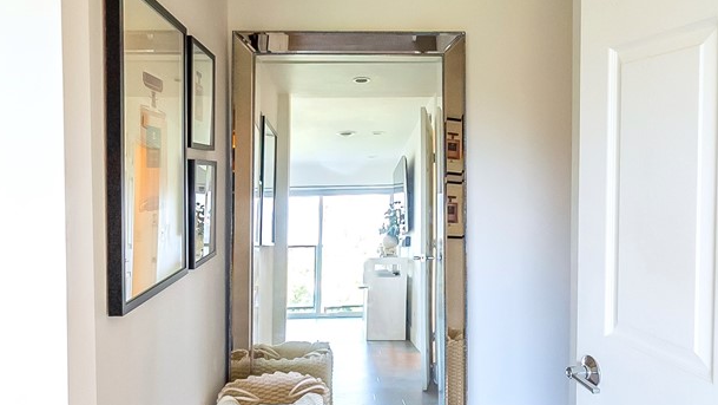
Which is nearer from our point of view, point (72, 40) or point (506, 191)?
point (72, 40)

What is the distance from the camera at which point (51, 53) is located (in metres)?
0.93

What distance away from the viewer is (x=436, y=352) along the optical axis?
8.78 feet

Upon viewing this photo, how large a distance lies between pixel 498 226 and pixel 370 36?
1128mm

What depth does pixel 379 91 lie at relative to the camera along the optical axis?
103 inches

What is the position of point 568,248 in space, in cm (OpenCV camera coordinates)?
(107, 23, 274)

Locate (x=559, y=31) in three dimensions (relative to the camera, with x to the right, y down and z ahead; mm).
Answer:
(1004, -858, 2654)

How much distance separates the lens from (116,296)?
1.26 meters

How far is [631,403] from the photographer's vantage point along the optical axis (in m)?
1.11

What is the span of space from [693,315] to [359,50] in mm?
1940

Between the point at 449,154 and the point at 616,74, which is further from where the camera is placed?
the point at 449,154

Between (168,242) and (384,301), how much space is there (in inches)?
55.4

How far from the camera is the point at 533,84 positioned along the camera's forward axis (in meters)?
2.68

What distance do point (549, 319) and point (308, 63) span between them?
1.75m

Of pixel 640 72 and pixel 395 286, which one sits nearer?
pixel 640 72

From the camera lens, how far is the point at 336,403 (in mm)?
2783

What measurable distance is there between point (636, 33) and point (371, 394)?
7.25 feet

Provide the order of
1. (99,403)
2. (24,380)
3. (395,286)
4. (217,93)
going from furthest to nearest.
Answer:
1. (395,286)
2. (217,93)
3. (99,403)
4. (24,380)

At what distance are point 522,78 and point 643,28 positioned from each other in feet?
5.46

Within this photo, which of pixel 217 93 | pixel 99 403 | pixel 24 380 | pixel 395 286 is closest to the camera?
pixel 24 380

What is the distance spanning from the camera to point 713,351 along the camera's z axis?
913mm

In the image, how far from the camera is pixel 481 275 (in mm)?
2722

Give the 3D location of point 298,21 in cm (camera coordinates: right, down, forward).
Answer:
(-29, -88, 259)
